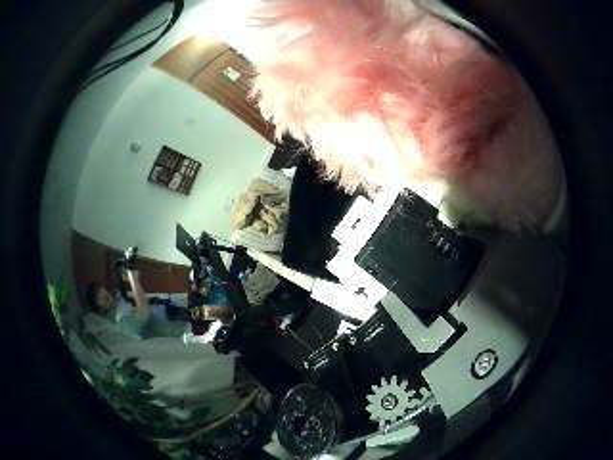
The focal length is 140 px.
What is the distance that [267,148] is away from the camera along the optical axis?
103.55 inches

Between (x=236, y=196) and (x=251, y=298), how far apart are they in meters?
1.777

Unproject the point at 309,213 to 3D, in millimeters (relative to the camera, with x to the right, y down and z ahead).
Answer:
(15, -34, 375)

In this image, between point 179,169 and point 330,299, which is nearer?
point 330,299

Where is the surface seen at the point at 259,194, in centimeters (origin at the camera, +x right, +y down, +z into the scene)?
(-31.9, -23.4, 100.9)

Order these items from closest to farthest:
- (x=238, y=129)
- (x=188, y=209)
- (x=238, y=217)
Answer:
(x=238, y=217) → (x=188, y=209) → (x=238, y=129)

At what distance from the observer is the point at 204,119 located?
163.0 centimetres

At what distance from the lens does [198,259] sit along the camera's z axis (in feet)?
2.880

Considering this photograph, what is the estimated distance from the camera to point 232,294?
2.506 feet

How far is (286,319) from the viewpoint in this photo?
1.069 m

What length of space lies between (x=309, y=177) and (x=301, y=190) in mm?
56

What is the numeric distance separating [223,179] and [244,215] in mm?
1702

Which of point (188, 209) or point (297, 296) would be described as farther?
point (188, 209)

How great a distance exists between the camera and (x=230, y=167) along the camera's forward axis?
7.223 feet

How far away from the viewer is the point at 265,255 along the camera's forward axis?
1037 mm

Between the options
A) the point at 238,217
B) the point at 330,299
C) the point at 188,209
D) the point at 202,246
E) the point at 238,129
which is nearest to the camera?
the point at 330,299

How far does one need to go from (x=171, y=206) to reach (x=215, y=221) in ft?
2.480

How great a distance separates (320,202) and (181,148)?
7.874ft

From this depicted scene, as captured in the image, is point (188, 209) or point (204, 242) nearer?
point (204, 242)

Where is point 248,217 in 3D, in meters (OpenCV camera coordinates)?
(-0.374, -0.062, 0.936)

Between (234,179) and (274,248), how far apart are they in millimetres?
1792

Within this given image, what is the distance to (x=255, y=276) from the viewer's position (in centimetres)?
134.1

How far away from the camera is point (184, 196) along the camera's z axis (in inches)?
69.24
